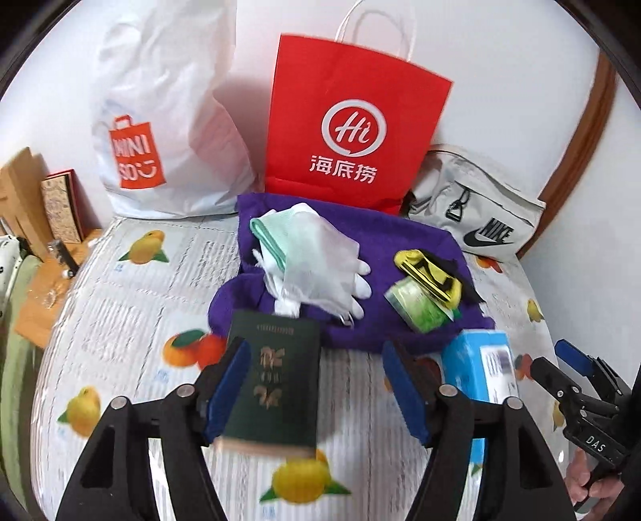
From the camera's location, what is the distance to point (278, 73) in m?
0.222

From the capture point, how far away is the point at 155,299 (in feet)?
0.823

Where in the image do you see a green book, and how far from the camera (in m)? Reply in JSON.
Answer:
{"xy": [276, 384], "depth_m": 0.172}

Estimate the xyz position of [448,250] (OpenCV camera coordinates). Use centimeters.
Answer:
(22.3, -4.7, 37.1)

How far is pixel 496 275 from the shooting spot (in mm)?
416

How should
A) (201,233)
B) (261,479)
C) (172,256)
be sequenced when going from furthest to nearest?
(201,233)
(172,256)
(261,479)

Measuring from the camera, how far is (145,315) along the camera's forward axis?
0.236 m

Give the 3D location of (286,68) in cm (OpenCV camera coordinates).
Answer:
(-3.6, -25.3, 21.6)

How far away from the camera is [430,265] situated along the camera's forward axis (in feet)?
1.055

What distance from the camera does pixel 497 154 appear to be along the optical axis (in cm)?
39.3

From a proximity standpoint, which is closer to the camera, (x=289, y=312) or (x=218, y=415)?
(x=218, y=415)

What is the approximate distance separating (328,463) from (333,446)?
0.065ft

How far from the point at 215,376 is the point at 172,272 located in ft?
0.816

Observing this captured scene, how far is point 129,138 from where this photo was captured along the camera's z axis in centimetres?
18.7

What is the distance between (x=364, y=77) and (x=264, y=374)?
0.335 meters

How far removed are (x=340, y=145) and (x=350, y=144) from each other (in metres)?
0.013

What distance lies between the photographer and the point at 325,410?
22.3cm

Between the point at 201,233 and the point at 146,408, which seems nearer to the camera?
the point at 146,408
